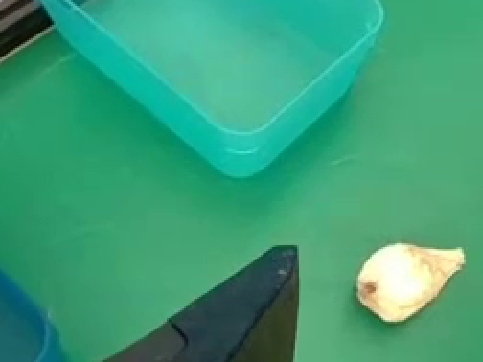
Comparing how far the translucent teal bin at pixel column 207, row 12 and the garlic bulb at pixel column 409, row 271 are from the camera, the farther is the translucent teal bin.
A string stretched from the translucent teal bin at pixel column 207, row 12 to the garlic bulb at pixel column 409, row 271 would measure 21.9 centimeters.
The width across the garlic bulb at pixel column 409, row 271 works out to 4.6 centimeters.
